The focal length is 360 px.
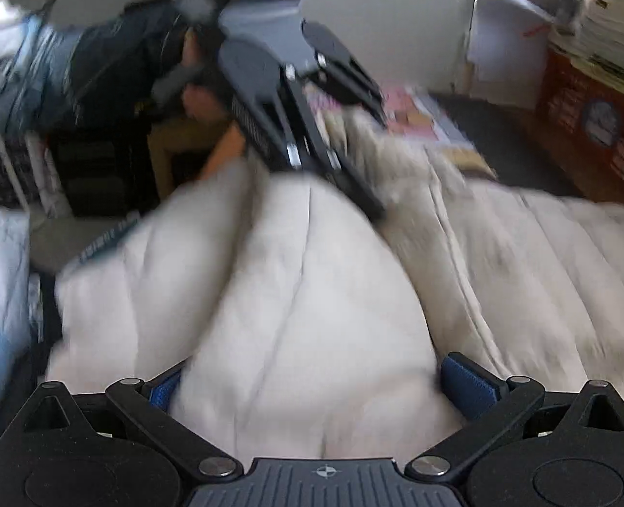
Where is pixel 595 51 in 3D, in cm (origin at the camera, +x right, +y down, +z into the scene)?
(37.6, -28.5, 32.4)

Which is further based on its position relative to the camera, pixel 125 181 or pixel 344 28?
pixel 125 181

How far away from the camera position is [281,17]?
0.202 metres

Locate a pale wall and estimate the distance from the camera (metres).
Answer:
[390,12], 0.502 metres

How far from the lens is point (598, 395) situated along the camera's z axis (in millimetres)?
64

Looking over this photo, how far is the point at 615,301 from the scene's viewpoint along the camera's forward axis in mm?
205

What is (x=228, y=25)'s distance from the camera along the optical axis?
17.8 cm

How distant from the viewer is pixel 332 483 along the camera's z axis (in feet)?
0.163

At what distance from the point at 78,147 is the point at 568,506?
4.851ft

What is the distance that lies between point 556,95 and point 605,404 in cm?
65.7

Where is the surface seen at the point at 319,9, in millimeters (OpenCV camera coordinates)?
(7, -409, 513)

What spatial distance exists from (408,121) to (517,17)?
314 mm

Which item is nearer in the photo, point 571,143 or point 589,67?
point 589,67

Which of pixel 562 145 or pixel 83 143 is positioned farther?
pixel 83 143

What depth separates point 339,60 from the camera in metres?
0.234

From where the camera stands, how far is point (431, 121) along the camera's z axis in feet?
1.626

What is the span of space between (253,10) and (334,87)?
8.3 centimetres

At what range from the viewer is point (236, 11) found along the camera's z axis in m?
0.177
